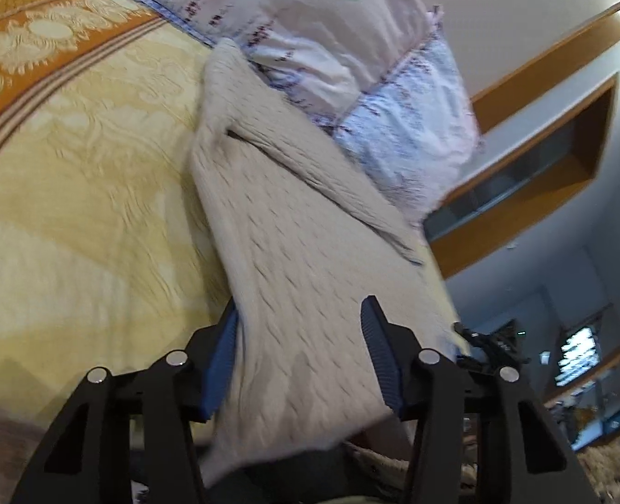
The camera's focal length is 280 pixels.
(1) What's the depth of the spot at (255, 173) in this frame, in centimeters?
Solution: 21.2 centimeters
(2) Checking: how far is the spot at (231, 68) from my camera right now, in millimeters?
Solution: 236 millimeters
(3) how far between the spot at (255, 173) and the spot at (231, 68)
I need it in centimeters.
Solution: 13.1 centimeters
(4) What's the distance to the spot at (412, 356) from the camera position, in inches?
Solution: 3.3 inches
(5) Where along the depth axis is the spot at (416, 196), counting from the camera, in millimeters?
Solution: 615 millimeters
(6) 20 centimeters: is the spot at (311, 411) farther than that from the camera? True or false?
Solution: false
